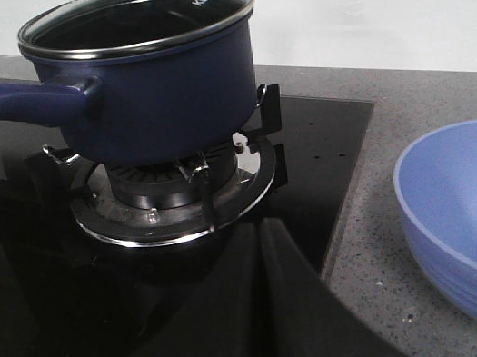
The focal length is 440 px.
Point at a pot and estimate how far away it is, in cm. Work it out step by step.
Position in the image: (144, 65)
Opposite edges: (21, 50), (251, 50)
Span in pixels = 251 − 21 = 230 px
Physical span ≈ 14.9 cm
Distance = focal length × physical span ÷ span in pixels = 440 × 14.9 ÷ 230 = 28.5 cm
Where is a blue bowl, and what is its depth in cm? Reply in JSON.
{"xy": [471, 181], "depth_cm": 31.7}
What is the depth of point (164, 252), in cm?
31.8
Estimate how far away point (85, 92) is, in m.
0.257
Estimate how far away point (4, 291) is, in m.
0.307
